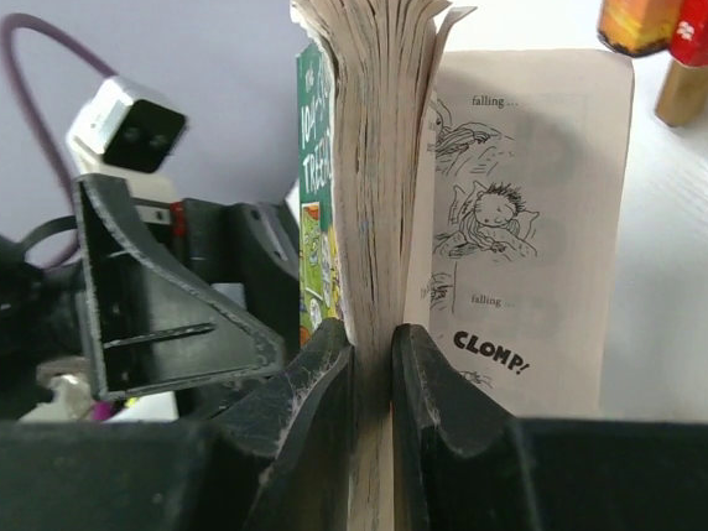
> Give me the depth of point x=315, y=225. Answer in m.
Its depth is about 0.164 m.
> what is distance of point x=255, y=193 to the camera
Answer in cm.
The depth is 71.0 cm.
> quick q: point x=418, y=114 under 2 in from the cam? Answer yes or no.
No
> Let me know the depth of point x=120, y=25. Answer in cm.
Around 51.7 cm.
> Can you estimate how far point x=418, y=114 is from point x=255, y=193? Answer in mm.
Around 603 mm, point to point.
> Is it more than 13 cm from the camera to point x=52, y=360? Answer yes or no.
Yes
